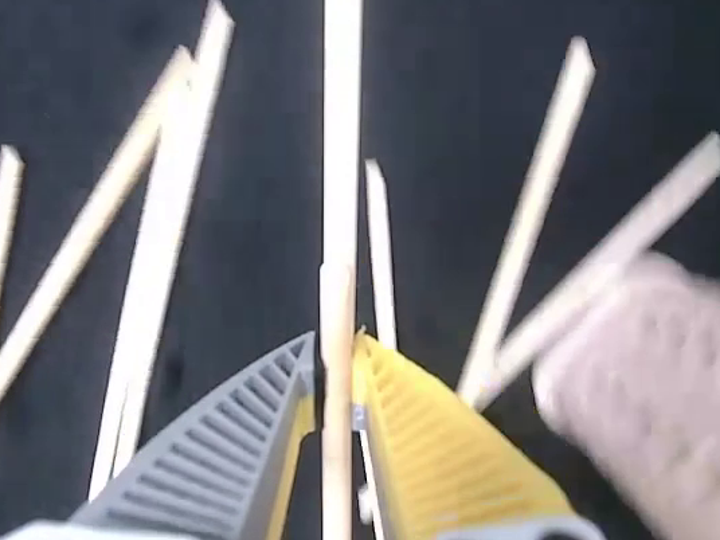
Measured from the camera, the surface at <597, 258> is 225 millimeters away.
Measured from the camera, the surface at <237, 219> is 214 millimeters away.
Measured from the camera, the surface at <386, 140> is 212 millimeters away.
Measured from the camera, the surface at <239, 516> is 84 millimeters away.
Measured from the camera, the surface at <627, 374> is 195 millimeters away.
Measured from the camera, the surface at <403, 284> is 222 millimeters away.
